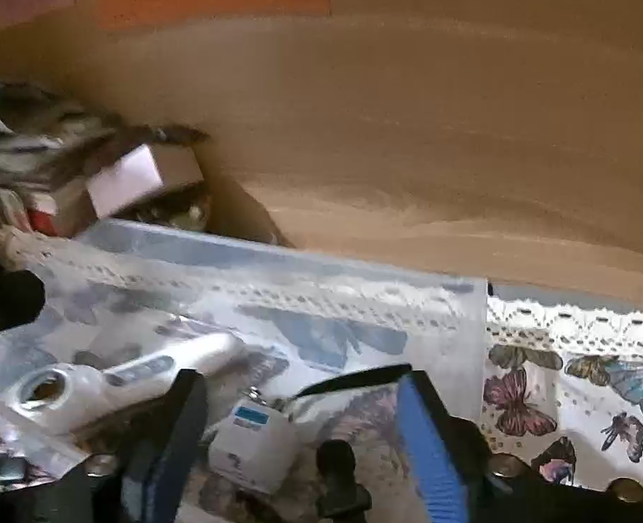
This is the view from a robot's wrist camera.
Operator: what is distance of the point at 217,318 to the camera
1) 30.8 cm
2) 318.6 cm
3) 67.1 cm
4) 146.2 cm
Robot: 1)
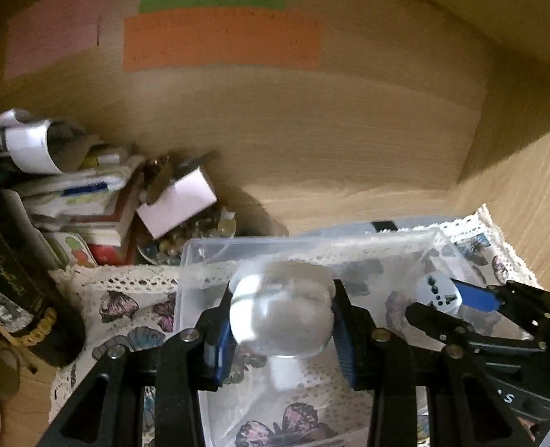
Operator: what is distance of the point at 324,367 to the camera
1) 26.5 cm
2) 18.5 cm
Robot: 2)
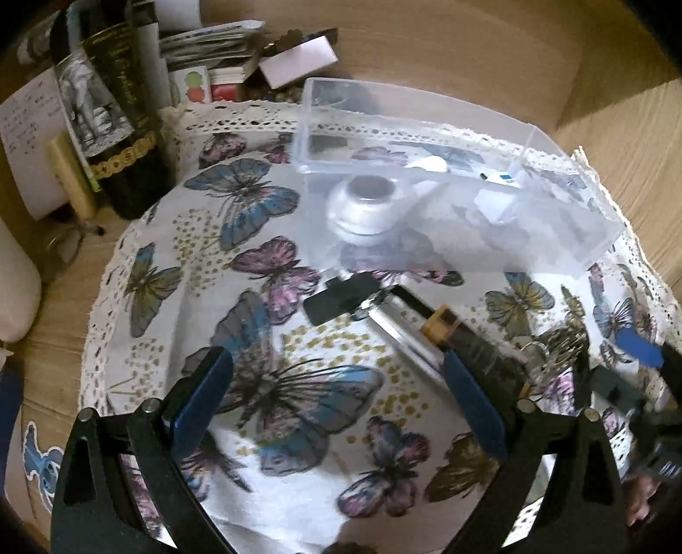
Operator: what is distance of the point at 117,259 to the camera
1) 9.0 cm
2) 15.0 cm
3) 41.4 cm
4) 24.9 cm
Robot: 2)
